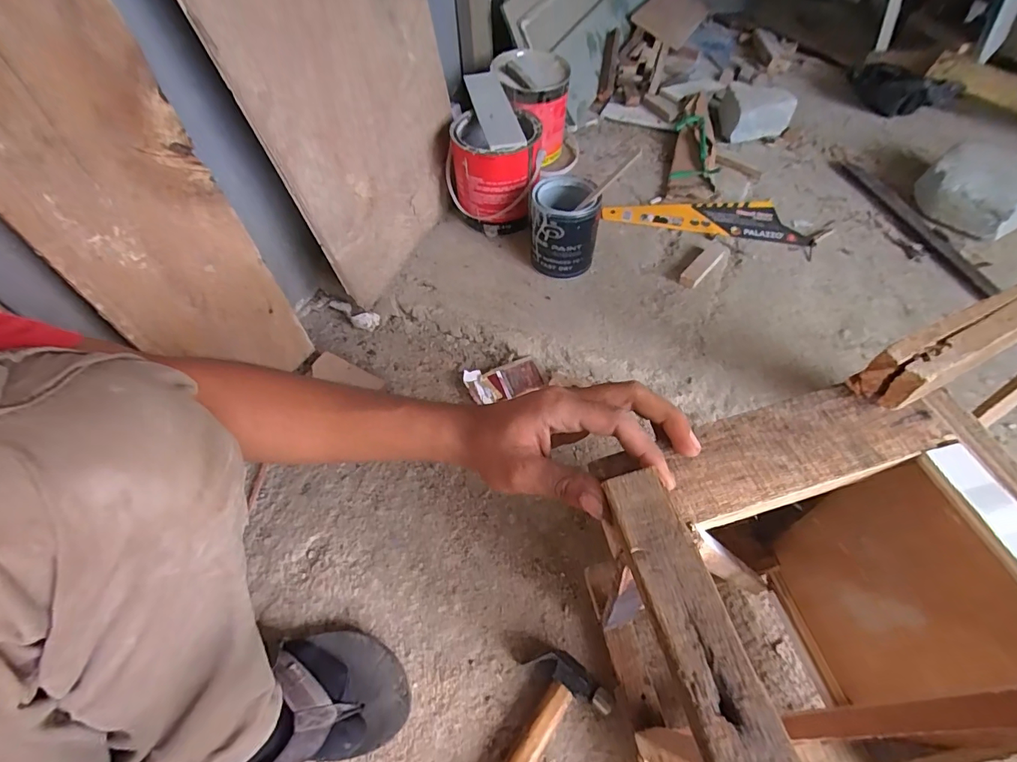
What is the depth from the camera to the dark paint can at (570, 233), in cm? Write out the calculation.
Edges: (564, 175), (564, 279)
Real span across the view ≈ 17.2 cm
Apparent span = 279 − 175 = 104 px
Focal length ≈ 460 px
Depth = focal length × real span ÷ apparent span = 460 × 17.2 ÷ 104 = 76.1 cm
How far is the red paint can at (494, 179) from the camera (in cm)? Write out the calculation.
Edges: (517, 109), (517, 231)
Real span across the view ≈ 21.6 cm
Apparent span = 231 − 109 = 122 px
Depth = focal length × real span ÷ apparent span = 460 × 21.6 ÷ 122 = 81.4 cm
